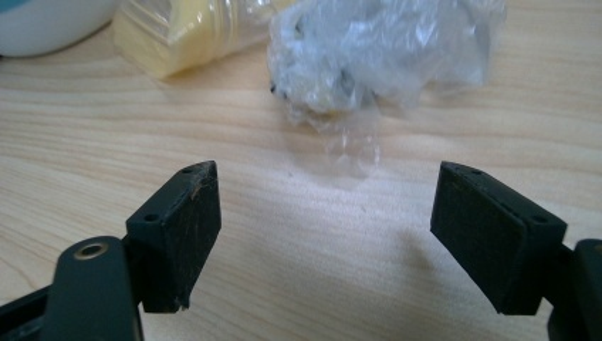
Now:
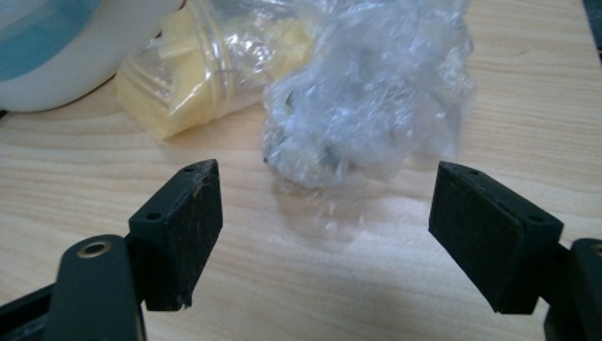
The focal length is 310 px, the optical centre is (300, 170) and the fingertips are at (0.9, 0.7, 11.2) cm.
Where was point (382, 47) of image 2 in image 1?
out of view
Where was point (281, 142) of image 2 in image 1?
[290, 66]
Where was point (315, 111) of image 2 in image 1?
[328, 30]
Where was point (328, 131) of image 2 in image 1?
[342, 50]
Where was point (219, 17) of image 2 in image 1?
out of view
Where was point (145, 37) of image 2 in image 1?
out of view
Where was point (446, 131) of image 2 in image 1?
[474, 52]
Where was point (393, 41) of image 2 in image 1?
out of view
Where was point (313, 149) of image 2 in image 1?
[324, 72]
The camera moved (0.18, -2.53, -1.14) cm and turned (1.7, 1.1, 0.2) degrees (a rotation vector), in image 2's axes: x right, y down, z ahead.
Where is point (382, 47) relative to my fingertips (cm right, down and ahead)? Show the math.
Match in image 1: out of view, so can't triangulate
Estimated depth ≈ 12.7 cm
Right of the camera = (x - centre x) · depth / focal length = (382 - 300) · 12.7 / 310 = 3.4 cm
Down from the camera = (y - centre y) · depth / focal length = (47 - 170) · 12.7 / 310 = -5.0 cm
Offset = (right, down, depth) - fingertips = (3.4, -5.0, 12.7) - (0.9, 0.7, 11.2) = (2.5, -5.7, 1.5) cm
Is that point where the fingertips would close? no
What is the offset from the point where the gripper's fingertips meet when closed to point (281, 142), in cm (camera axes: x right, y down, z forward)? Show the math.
Match in image 1: (290, 66)
Lens distortion: small
Corrected for the turn = (290, 66) rotated by (-1.7, -1.1, -0.2) degrees = (284, 76)
Parallax in y = 76 - 142 = -66 px
Pixels from centre = 76 - 170 = -94 px
Depth = (focal length · move down - pixels from centre · move ahead) / parallax = (310 · (-2.53) - (-94) · (-1.14)) / (-66) = (-784.3 - 107.16) / (-66) = -891.46 / (-66) = 13.5 cm
Right of the camera = (x - centre x) · depth / focal length = (281 - 300) · 13.5 / 310 = -0.8 cm
Down from the camera = (y - centre y) · depth / focal length = (142 - 170) · 13.5 / 310 = -1.2 cm
Offset = (right, down, depth) - fingertips = (-0.8, -1.2, 13.5) - (0.9, 0.7, 11.2) = (-1.7, -1.9, 2.3) cm
Is that point where the fingertips would close? no
